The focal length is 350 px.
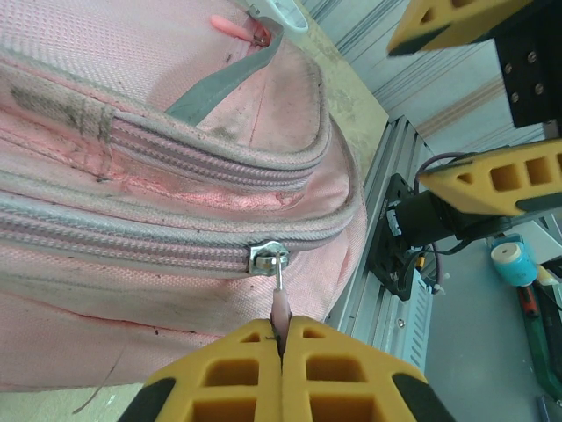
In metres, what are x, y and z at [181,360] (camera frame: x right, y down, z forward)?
(-0.020, 0.030, 0.070)

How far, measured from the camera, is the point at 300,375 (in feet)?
0.21

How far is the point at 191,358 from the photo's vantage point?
0.07m

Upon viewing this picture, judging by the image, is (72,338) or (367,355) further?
(72,338)

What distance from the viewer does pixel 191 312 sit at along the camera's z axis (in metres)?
0.10

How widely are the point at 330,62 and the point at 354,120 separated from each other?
108 millimetres

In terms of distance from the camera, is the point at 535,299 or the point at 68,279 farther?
the point at 535,299

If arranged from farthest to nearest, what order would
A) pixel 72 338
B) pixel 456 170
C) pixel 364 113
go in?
pixel 364 113 > pixel 456 170 > pixel 72 338

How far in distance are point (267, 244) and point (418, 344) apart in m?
0.35

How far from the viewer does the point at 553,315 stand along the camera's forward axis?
61.4 cm

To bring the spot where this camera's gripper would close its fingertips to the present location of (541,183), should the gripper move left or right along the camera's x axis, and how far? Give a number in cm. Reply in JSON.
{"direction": "right", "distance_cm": 9.2}

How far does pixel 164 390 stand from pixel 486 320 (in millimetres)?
602

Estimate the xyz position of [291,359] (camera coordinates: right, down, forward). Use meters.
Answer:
(0.003, 0.030, 0.069)

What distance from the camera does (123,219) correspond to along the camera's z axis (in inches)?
3.23

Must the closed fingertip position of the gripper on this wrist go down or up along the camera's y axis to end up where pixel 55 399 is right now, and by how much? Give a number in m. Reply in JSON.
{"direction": "down", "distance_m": 0.055}

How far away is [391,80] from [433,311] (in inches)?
17.10

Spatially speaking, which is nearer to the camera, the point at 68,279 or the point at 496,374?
the point at 68,279

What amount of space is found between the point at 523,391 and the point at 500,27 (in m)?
0.57

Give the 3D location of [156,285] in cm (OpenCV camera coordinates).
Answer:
(-3.2, 2.0, 9.1)

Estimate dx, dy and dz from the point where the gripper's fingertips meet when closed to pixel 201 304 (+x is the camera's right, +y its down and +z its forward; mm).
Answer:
(-24, -7, 7)

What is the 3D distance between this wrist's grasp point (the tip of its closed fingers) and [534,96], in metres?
0.15

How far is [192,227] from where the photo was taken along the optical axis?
89 millimetres

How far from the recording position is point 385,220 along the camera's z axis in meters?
0.42

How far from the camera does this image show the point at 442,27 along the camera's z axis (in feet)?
0.45

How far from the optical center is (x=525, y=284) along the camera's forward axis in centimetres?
61.2

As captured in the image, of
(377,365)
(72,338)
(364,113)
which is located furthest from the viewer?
(364,113)

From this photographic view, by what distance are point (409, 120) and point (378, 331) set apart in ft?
1.57
